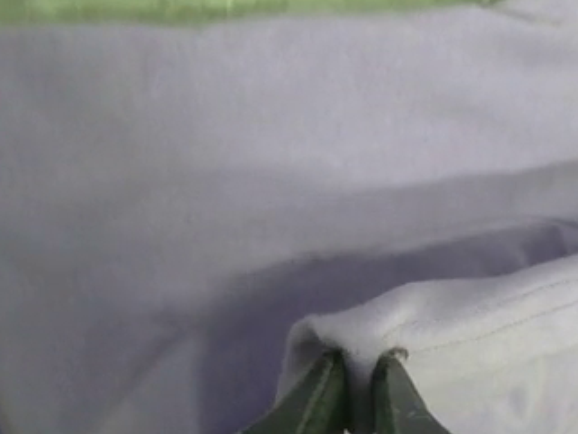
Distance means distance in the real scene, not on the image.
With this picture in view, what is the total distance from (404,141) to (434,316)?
0.213 feet

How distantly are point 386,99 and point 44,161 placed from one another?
0.326 ft

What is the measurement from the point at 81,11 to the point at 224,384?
10.1 centimetres

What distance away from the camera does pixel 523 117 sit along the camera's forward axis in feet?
0.823

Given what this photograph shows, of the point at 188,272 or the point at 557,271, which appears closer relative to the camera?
the point at 188,272

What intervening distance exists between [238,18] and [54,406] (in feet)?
0.348

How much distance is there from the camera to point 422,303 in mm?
181

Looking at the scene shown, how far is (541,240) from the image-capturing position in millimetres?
266

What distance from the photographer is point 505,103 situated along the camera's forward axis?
0.245 meters

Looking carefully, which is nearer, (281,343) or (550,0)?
(281,343)

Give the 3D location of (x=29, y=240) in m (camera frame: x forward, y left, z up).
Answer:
(0.168, 0.058, -0.006)

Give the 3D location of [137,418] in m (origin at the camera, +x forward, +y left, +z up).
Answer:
(0.186, 0.039, -0.053)

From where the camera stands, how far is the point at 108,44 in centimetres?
17.2

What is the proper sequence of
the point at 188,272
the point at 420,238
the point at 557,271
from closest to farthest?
the point at 188,272, the point at 557,271, the point at 420,238

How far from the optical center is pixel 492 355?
20.2 centimetres

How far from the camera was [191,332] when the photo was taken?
0.628ft

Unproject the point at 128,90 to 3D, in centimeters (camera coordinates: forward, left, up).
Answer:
(17.5, 3.7, 2.9)

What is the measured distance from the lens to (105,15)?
0.171 meters

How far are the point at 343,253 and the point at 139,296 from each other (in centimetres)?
6.4

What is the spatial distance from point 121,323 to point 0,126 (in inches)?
2.08

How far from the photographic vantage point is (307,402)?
0.363 feet

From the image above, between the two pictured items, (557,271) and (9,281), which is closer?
(9,281)

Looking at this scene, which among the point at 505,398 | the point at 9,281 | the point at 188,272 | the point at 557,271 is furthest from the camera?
the point at 505,398
